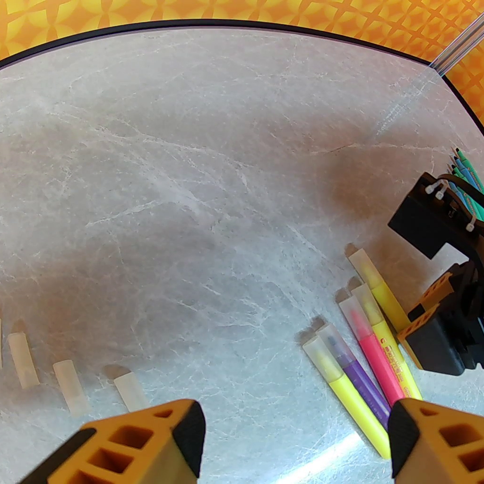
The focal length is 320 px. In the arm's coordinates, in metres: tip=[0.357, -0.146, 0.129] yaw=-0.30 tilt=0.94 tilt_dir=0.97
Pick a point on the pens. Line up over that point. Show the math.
Pens: pixel (364, 384)
Going straight down, the gripper lands at: (206, 390)
Offset right in the image ≈ 0.119 m
Offset up in the image ≈ 0.002 m
Image right, in the arm's axes = (cos(yaw), sin(yaw)) = (cos(-0.30), sin(-0.30)) = (0.955, -0.296)
Image up, in the arm's axes = (-sin(yaw), cos(yaw)) = (0.296, 0.955)
Move = offset right × image right + offset up × image up = 0.119 × (0.955, -0.296) + 0.002 × (0.296, 0.955) = (0.114, -0.033) m
New position = tip + move = (0.357, -0.146) + (0.114, -0.033) = (0.471, -0.179) m
Length of the move = √(0.114² + (-0.033)²) = 0.119 m
Already lined up (within 0.02 m)? 0.119 ≥ 0.02, so no
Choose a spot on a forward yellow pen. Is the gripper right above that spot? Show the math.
Forward yellow pen: pixel (380, 293)
Going straight down, the gripper lands at: (206, 390)
Offset right in the image ≈ 0.143 m
Offset up in the image ≈ 0.078 m
Image right, in the arm's axes = (cos(yaw), sin(yaw)) = (cos(-0.30), sin(-0.30)) = (0.955, -0.296)
Image up, in the arm's axes = (-sin(yaw), cos(yaw)) = (0.296, 0.955)
Move = offset right × image right + offset up × image up = 0.143 × (0.955, -0.296) + 0.078 × (0.296, 0.955) = (0.160, 0.032) m
New position = tip + move = (0.357, -0.146) + (0.160, 0.032) = (0.517, -0.114) m
Length of the move = √(0.160² + 0.032²) = 0.163 m
Lined up (within 0.02 m)? 0.163 ≥ 0.02, so no
